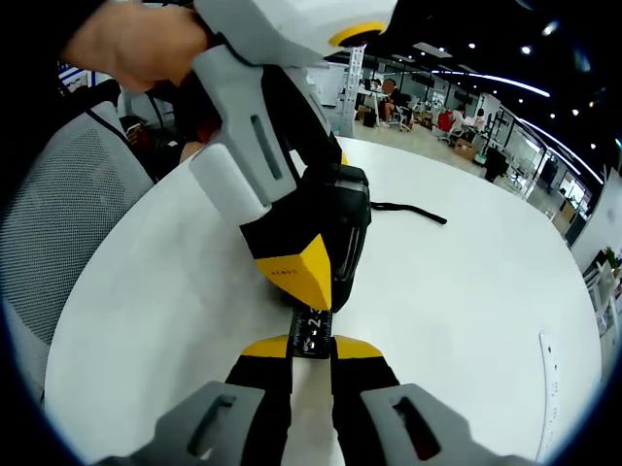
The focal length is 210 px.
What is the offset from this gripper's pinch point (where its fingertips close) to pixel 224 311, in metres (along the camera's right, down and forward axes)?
(-0.069, -0.010, 0.008)

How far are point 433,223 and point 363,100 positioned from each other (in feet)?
13.964

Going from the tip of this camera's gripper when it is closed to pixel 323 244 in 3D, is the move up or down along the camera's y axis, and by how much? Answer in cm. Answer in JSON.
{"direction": "up", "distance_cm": 6.0}

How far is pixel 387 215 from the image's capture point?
230mm

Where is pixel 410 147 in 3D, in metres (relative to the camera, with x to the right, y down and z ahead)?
(1.566, -1.523, 2.842)

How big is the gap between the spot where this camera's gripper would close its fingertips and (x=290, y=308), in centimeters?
3.0

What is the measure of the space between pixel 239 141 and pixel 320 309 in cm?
9.0

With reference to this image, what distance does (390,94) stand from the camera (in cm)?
315.5

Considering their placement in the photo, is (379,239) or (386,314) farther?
(379,239)

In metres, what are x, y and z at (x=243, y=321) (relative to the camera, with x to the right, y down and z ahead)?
(-0.050, 0.057, 0.130)

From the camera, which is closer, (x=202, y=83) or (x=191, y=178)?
(x=202, y=83)

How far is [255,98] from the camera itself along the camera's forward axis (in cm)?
6.4

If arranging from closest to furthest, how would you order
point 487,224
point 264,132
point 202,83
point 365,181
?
point 202,83 < point 264,132 < point 365,181 < point 487,224

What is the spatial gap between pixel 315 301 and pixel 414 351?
90 millimetres

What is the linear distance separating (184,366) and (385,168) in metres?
0.374

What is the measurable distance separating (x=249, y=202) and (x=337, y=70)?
108.6 centimetres

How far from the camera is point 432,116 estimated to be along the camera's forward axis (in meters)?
3.893

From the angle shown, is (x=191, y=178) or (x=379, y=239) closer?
(x=379, y=239)

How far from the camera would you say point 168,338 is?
10.9 centimetres

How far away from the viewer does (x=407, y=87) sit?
3813 millimetres

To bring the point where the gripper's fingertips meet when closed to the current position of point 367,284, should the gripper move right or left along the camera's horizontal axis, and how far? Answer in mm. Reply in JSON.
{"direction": "right", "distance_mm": 40}

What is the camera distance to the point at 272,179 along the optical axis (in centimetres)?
7.5

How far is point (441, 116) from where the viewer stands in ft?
11.416

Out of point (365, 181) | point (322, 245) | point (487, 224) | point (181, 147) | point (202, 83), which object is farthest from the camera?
point (181, 147)

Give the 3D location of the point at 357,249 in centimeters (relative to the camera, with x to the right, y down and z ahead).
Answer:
(2.3, 0.5, 11.1)

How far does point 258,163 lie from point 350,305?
0.120 m

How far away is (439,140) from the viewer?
3.797 meters
